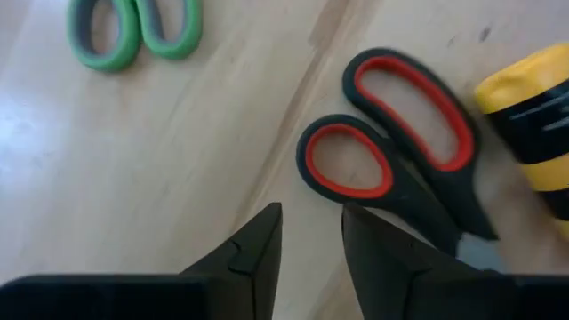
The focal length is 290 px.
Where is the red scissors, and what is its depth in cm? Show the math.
Location: (445, 214)
Opposite edges: (388, 210), (445, 85)
Apparent size = √((445 − 388)² + (210 − 85)²) = 137 px
Actual size ≈ 6.1 cm
Depth = focal length × actual size ÷ apparent size = 290 × 6.1 ÷ 137 = 12.9 cm
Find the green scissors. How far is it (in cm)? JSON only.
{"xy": [135, 12], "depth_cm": 14.4}
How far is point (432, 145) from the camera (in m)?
0.134
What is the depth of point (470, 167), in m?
0.124
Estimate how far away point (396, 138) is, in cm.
12.7
